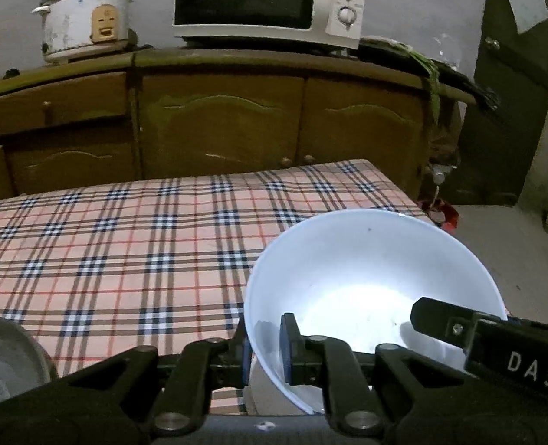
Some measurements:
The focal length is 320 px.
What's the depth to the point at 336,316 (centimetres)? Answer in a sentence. The distance from the camera to the point at 336,316 comes out to 17.8 cm.
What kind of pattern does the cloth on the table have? A plaid check pattern
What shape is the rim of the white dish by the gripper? Its rim is round, looking like an oval from this angle.
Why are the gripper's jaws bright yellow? They aren't yellow; they're black.
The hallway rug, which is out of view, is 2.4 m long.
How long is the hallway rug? 2.4 m
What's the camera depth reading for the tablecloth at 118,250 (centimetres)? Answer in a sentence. The distance between the lens and the tablecloth at 118,250 is 42.4 cm.
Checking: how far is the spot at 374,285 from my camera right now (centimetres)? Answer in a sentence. The spot at 374,285 has a depth from the camera of 19.1 cm.
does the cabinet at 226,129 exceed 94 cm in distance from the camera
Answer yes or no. No
